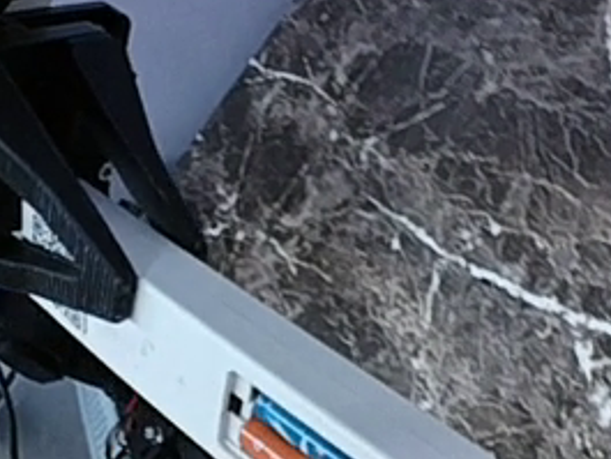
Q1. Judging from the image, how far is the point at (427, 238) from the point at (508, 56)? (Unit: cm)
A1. approx. 12.3 cm

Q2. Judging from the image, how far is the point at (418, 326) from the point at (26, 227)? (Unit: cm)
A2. approx. 25.4 cm

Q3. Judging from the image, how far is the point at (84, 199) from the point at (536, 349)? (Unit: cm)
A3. approx. 24.5 cm

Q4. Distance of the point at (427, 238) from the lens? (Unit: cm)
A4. approx. 44.6 cm

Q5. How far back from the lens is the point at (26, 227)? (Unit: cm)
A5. approx. 21.9 cm

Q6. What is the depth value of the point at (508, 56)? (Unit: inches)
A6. approx. 18.1 in

